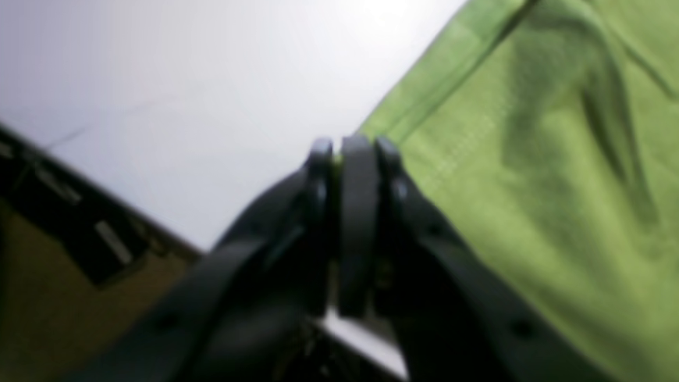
Find the distance between the point at 148,213 and the camera.
1. 3.4 inches
2. 5.0 inches
3. 11.1 inches
4. 7.4 inches

2

the point at 468,151 further than 4 inches from cam
1. No
2. Yes

2

Measure the straight-line distance from the point at 221,153 to the point at 493,77.
1. 3.9 inches
2. 2.7 inches
3. 5.6 inches

1

I want the one farther from the camera, the point at 493,77 or the point at 179,45.
1. the point at 493,77
2. the point at 179,45

1

Measure the straight-line distance from the point at 179,45 to the point at 238,102.
1. 1.9 inches
2. 1.0 inches

2

Please report the distance between the lens and the point at 221,153.
1. 21.2 inches
2. 5.2 inches
3. 2.6 inches
4. 10.5 inches

2

